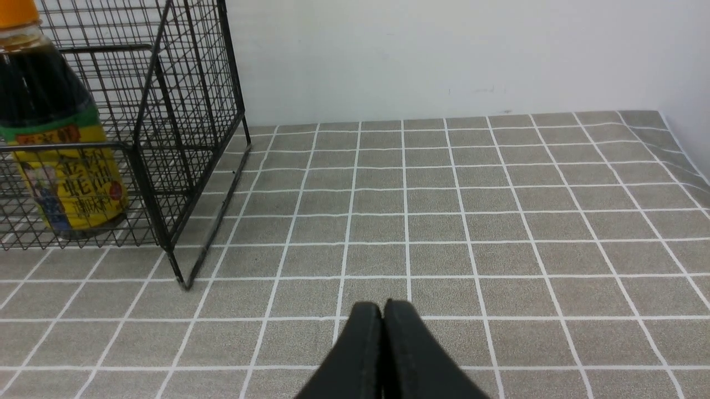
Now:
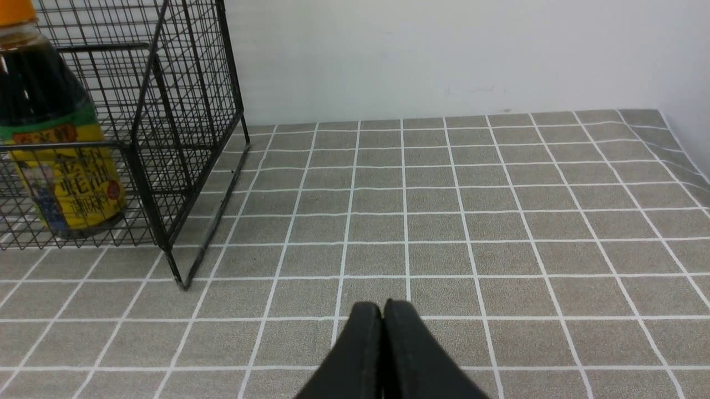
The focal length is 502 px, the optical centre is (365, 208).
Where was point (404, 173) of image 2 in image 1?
[405, 174]
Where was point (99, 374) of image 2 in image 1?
[101, 374]
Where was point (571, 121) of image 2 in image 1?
[571, 122]
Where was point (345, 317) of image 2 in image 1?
[346, 317]
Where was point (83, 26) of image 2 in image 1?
[85, 28]
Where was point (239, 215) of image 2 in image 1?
[240, 215]
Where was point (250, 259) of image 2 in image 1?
[251, 259]
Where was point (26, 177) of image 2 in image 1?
[29, 178]
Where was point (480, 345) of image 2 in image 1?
[480, 345]
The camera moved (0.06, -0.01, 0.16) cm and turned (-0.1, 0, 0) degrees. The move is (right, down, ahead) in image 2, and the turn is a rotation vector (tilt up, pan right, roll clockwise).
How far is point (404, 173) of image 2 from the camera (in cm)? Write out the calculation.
In image 1: (405, 174)
Lens distortion: small
With the camera's turn undone = (405, 174) rotated by (0.1, 0, 0) degrees = (405, 173)
Disparity in x = 405 - 404 = 1 px, too small to triangulate
Estimated depth ≈ 48.8 cm
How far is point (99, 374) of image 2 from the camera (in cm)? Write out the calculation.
In image 1: (101, 374)
Lens distortion: small
With the camera's turn undone = (101, 374) rotated by (0.1, 0, 0) degrees = (101, 373)
Disparity in x = 101 - 99 = 2 px, too small to triangulate
Estimated depth ≈ 30.6 cm
